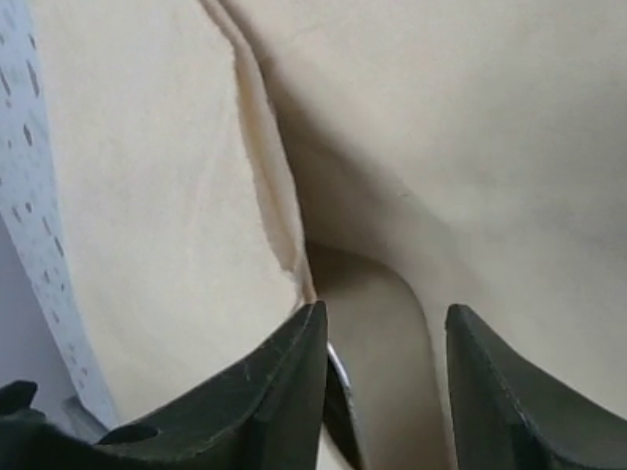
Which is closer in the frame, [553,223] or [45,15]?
[553,223]

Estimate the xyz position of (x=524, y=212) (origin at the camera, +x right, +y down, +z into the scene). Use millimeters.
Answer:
(60, -6, 172)

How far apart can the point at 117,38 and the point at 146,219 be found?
9.6cm

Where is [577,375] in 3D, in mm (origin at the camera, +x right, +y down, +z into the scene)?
(80, 43, 179)

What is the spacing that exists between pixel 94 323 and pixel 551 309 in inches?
11.17

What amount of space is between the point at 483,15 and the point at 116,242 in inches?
8.70

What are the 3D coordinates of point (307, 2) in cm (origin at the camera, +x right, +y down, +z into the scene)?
(-0.1, -7.8, 21.0)

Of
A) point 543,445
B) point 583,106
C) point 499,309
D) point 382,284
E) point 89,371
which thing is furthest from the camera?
point 89,371

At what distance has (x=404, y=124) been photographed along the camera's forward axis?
0.644 feet

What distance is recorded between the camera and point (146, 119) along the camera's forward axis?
28.7 centimetres

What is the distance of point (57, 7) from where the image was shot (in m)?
0.373

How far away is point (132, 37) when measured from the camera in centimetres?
30.1

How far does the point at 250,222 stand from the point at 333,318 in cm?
4.1

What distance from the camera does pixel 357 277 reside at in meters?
0.226

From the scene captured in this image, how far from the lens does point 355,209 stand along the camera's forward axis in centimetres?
23.1

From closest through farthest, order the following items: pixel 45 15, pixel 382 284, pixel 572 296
pixel 572 296 → pixel 382 284 → pixel 45 15

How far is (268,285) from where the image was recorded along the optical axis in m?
0.198

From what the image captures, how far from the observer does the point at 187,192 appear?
0.803ft

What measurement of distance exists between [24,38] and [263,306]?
342 millimetres

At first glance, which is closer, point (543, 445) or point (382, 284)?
point (543, 445)

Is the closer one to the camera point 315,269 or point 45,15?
point 315,269

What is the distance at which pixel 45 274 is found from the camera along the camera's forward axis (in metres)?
0.686

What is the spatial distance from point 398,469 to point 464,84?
0.134 m
